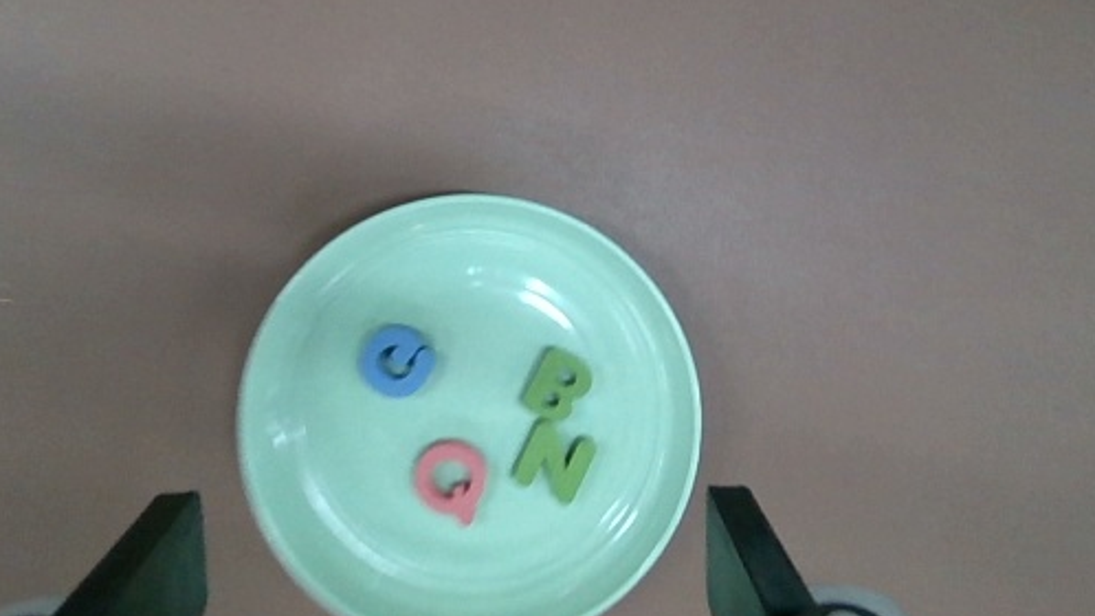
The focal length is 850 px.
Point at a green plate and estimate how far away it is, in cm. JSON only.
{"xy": [528, 304], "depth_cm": 39.0}
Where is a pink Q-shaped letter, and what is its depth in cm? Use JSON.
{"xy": [458, 502], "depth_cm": 38.5}
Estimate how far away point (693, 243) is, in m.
0.395
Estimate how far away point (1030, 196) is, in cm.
39.7
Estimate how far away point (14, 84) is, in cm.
38.9
